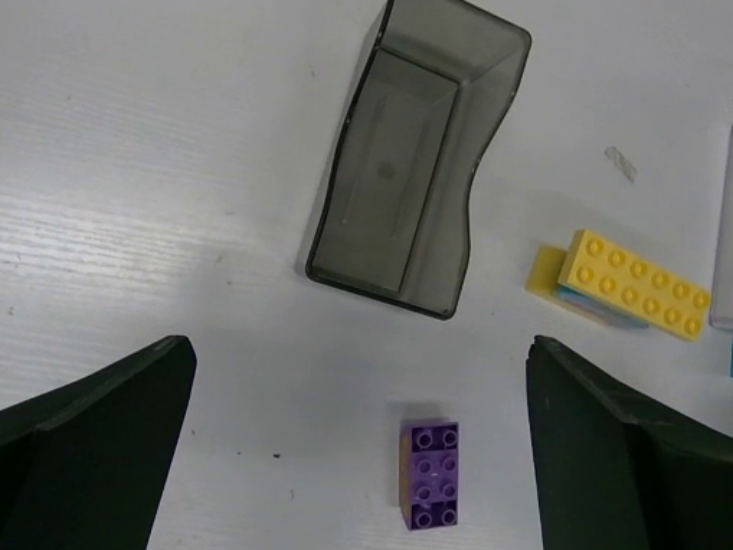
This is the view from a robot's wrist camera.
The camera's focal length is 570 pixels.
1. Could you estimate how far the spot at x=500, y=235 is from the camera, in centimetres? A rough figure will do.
37 centimetres
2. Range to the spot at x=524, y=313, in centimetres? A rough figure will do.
37 centimetres
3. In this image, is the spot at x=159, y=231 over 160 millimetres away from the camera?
yes
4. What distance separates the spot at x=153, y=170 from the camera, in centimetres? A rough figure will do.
31 centimetres
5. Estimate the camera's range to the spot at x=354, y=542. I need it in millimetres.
339 millimetres
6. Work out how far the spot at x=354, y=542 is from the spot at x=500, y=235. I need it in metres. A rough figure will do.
0.21 metres
